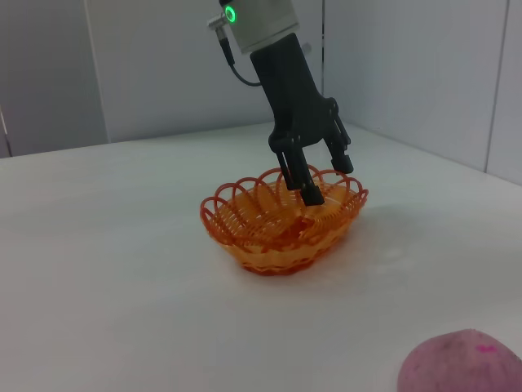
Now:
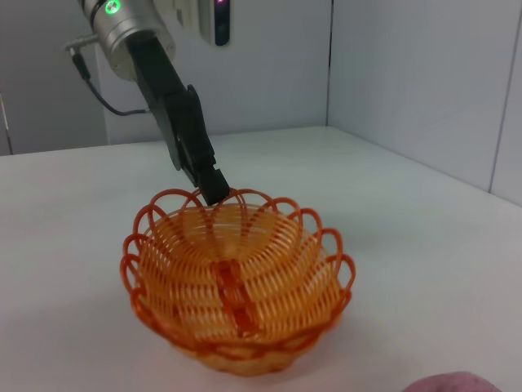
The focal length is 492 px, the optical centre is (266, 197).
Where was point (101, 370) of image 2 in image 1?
[123, 348]
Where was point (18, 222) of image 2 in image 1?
[28, 219]
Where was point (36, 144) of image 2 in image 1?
[35, 147]
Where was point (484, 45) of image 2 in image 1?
[474, 29]
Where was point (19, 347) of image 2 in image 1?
[42, 332]
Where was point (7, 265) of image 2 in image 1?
[22, 259]
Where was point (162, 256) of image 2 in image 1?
moved
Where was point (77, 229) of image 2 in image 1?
[86, 222]
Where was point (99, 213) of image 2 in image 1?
[107, 207]
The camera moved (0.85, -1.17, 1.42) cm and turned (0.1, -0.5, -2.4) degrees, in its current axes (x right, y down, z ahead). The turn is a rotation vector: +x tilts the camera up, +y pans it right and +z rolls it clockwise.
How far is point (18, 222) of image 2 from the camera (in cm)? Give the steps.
Same point in image 1: (28, 219)
Lens distortion: small
Without the rotation = (28, 219) rotated by (-0.1, 0.5, 2.4) degrees = (33, 210)
Shift in x = 33 - 18 = 15 px
Pixels from centre = 33 - 266 = -233 px
Depth = (focal length * move right - pixels from centre * move ahead) / shift = (492 * 0.85 - (-233) * 1.42) / 15 = (418.2 - (-330.86)) / 15 = 749.06 / 15 = 49.9 cm
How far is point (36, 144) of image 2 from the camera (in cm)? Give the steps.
Same point in image 1: (35, 147)
Lens distortion: small
Without the rotation = (35, 147) rotated by (-0.1, 0.5, 2.4) degrees = (43, 139)
Shift in x = 43 - 36 = 7 px, too small to triangulate
Depth ~ 97.2 cm
